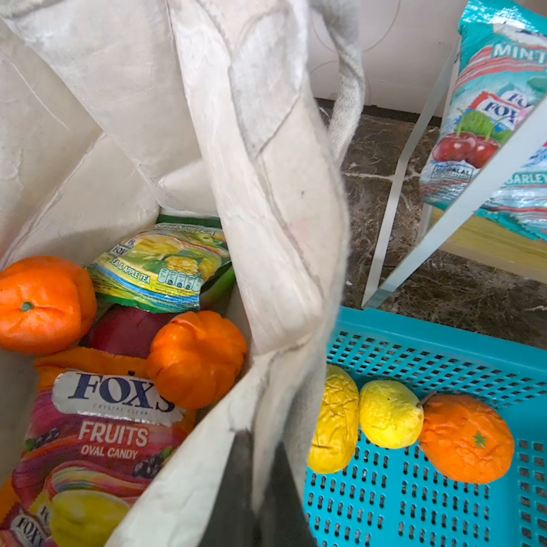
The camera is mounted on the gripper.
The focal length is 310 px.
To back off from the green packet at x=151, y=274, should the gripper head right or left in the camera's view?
right
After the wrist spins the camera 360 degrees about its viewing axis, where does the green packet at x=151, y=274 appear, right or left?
left
